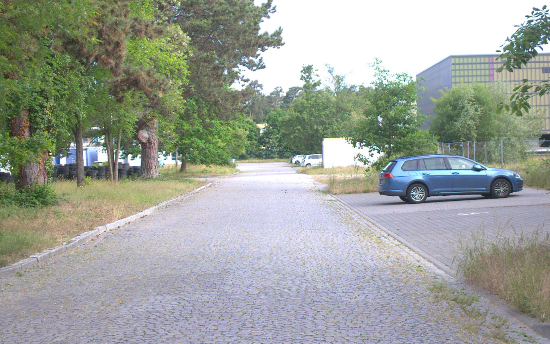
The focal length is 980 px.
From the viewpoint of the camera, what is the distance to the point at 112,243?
19471mm

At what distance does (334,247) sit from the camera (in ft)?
55.2

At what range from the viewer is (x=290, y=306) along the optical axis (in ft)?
33.1

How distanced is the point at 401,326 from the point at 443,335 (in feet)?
1.61

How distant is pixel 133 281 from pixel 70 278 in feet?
3.70

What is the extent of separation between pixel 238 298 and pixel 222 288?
90 centimetres

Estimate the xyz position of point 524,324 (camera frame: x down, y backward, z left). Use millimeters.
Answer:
(1447, -9155, -2344)

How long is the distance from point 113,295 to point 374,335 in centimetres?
397

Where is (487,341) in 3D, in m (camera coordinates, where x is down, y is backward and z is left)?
(1.44, -8.24, -1.80)

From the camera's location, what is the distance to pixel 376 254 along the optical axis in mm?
15622

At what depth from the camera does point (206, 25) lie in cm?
4434

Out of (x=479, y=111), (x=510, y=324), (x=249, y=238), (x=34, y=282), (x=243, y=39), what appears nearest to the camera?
(x=510, y=324)

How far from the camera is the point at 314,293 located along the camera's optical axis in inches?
435

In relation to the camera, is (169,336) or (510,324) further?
(510,324)

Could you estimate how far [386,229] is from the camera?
21.9 meters

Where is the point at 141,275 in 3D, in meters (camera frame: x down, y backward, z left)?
(1.44, -13.29, 1.78)

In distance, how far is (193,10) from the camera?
45.7 metres

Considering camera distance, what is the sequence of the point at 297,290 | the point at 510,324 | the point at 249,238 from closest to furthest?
1. the point at 510,324
2. the point at 297,290
3. the point at 249,238

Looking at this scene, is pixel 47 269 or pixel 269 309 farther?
pixel 47 269

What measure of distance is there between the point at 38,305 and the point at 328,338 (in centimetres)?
398

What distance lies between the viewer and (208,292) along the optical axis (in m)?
11.2

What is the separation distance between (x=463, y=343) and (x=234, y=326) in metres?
2.05

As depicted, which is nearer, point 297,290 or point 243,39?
point 297,290
